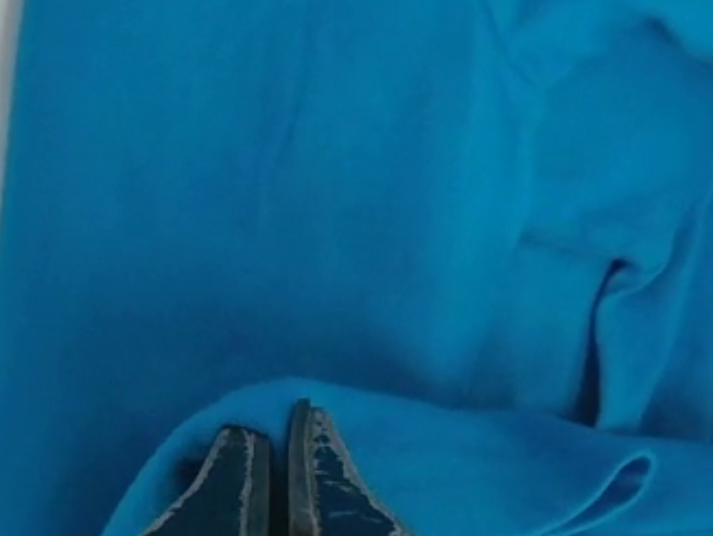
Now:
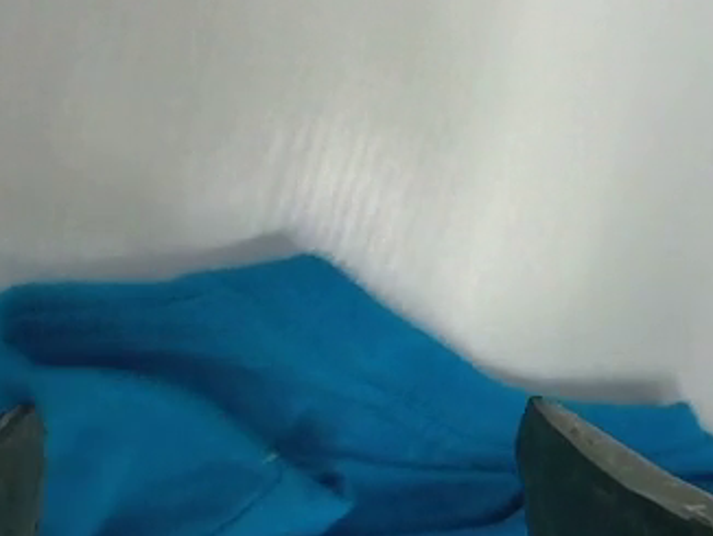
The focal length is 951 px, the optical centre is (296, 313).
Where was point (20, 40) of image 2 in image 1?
out of view
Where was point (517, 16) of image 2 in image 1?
out of view
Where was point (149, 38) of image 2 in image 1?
out of view
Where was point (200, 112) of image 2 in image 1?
out of view
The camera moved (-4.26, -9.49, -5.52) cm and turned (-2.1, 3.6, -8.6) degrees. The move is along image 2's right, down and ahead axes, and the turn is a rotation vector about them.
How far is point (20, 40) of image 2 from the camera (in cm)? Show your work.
Same point in image 1: out of view, so can't triangulate
Depth ≈ 14.1 cm
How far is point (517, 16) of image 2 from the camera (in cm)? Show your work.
Same point in image 1: out of view, so can't triangulate
Depth ≈ 18.6 cm
